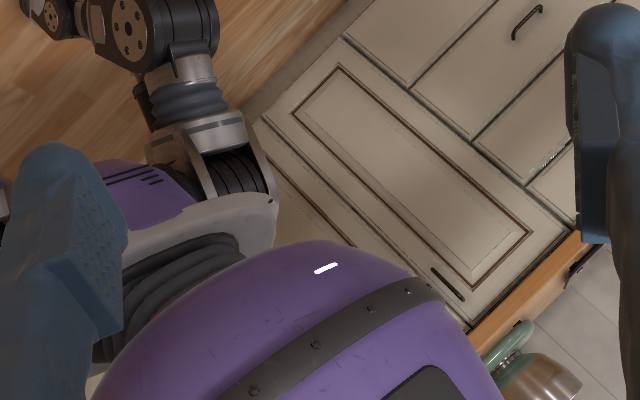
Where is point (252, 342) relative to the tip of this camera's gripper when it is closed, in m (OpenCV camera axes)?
(-0.054, 0.128, 0.352)

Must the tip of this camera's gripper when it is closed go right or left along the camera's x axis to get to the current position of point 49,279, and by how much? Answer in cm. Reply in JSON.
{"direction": "left", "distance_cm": 4.7}

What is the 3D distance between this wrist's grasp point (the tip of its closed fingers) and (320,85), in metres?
1.487

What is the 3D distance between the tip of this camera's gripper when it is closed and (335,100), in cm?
144.3

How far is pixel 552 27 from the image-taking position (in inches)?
56.41

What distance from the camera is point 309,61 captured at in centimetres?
170.7

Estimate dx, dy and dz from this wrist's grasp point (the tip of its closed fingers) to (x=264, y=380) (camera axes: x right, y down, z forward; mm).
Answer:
(-42, 151, 327)

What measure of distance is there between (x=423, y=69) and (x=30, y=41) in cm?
87.5

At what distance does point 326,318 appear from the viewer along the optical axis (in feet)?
1.654

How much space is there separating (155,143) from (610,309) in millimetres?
1468

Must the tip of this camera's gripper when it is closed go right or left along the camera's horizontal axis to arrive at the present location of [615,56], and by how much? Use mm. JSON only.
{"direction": "right", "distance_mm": 50}

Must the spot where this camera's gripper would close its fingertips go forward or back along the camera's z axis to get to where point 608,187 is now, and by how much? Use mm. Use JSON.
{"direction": "back", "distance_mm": 41}

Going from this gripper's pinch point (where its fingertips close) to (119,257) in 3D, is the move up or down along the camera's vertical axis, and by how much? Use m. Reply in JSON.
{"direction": "down", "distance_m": 0.028}

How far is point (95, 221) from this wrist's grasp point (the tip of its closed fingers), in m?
0.051

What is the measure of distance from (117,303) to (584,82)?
96 mm

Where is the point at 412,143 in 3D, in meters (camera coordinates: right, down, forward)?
(0.221, -0.135, 1.467)

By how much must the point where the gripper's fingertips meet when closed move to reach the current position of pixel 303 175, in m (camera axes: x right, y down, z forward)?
(-0.042, -0.046, 1.393)

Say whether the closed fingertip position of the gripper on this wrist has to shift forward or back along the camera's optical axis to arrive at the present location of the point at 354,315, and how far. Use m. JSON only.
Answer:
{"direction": "forward", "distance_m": 0.380}

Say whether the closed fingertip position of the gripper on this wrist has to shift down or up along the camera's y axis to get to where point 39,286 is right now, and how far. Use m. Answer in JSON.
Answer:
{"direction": "down", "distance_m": 0.030}

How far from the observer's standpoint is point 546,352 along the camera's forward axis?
180.2 cm
